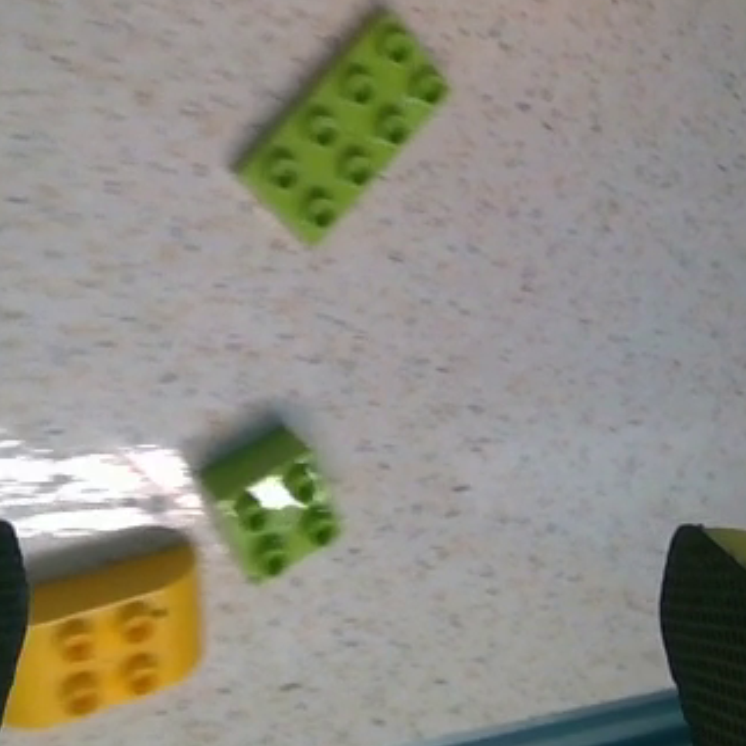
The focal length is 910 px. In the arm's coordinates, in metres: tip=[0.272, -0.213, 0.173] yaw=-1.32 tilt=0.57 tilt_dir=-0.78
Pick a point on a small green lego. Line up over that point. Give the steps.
Small green lego: at (267, 501)
Going straight down, the gripper lands at: (46, 269)
Error right in the picture ≈ 0.052 m
Error up in the picture ≈ -0.068 m
Picture right, in the arm's axes = (cos(yaw), sin(yaw)) = (cos(-1.32), sin(-1.32)) = (0.248, -0.969)
Picture up, in the arm's axes = (-sin(yaw), cos(yaw)) = (0.969, 0.248)
Move = error right * picture right + error up * picture up = 0.052 * (0.248, -0.969) + (-0.068) * (0.969, 0.248) = (-0.053, -0.067) m
Goal = tip + move = (0.272, -0.213) + (-0.053, -0.067) = (0.219, -0.280) m
Distance to move = sqrt((-0.053)^2 + (-0.067)^2) = 0.085 m
Lined up before moving (within 0.02 m)? 0.085 >= 0.02, so no
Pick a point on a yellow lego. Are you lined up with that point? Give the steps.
Yellow lego: at (105, 635)
Going straight down, the gripper lands at: (46, 269)
Error right in the picture ≈ 0.005 m
Error up in the picture ≈ -0.097 m
Picture right, in the arm's axes = (cos(yaw), sin(yaw)) = (cos(-1.32), sin(-1.32)) = (0.248, -0.969)
Picture up, in the arm's axes = (-sin(yaw), cos(yaw)) = (0.969, 0.248)
Move = error right * picture right + error up * picture up = 0.005 * (0.248, -0.969) + (-0.097) * (0.969, 0.248) = (-0.093, -0.029) m
Goal = tip + move = (0.272, -0.213) + (-0.093, -0.029) = (0.179, -0.242) m
Distance to move = sqrt((-0.093)^2 + (-0.029)^2) = 0.097 m
Lined up (within 0.02 m)? 0.097 >= 0.02, so no
